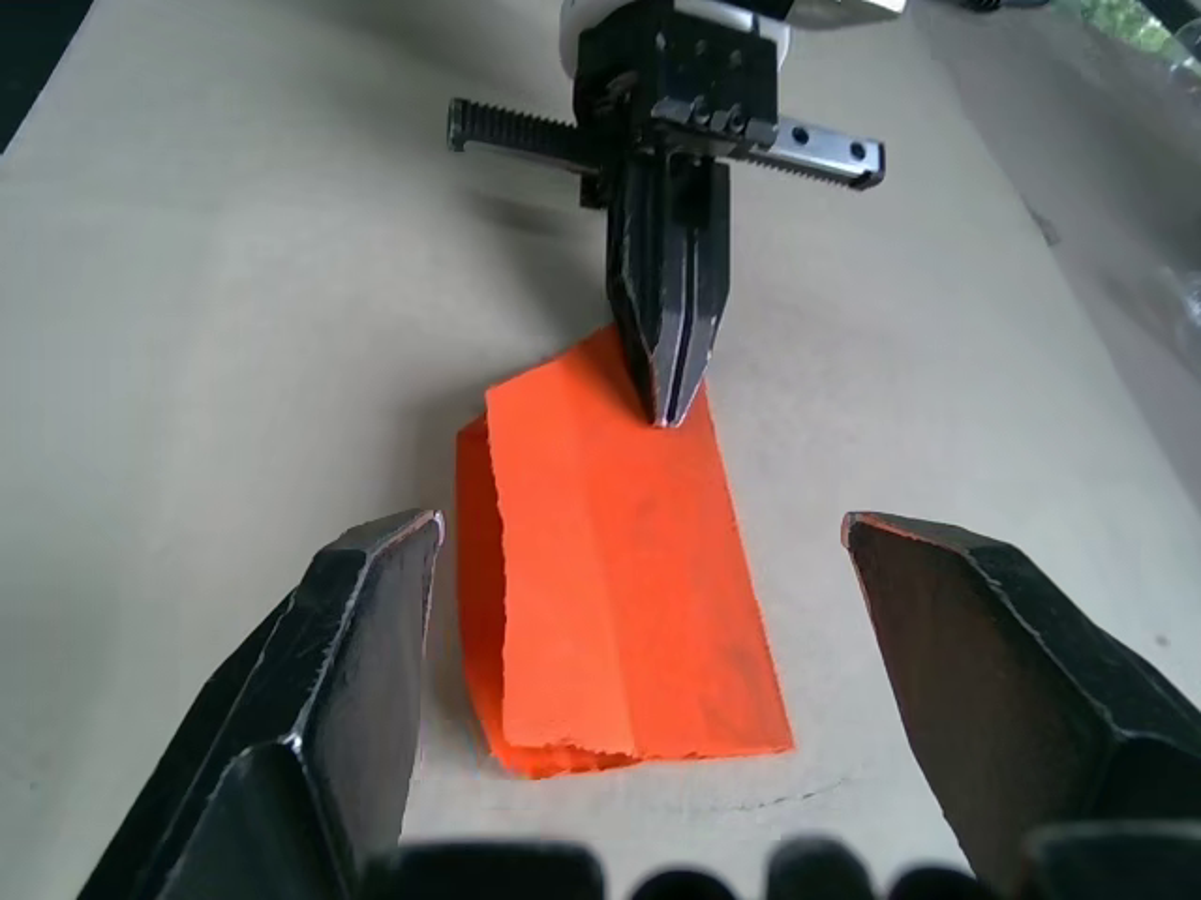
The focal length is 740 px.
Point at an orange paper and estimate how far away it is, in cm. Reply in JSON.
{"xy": [614, 645], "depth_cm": 15.5}
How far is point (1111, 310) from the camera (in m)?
0.333
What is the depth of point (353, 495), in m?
0.153
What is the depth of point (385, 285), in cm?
18.6
